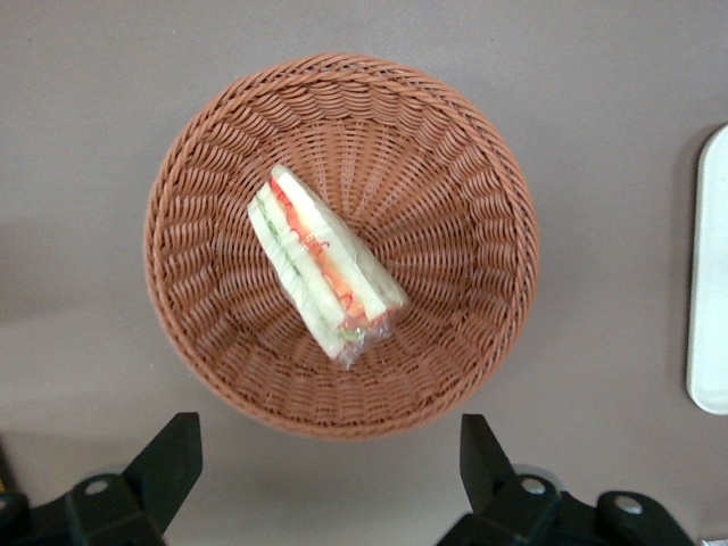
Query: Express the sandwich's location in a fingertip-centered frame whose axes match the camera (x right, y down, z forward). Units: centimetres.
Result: (-1.5, -6.2, 11.4)
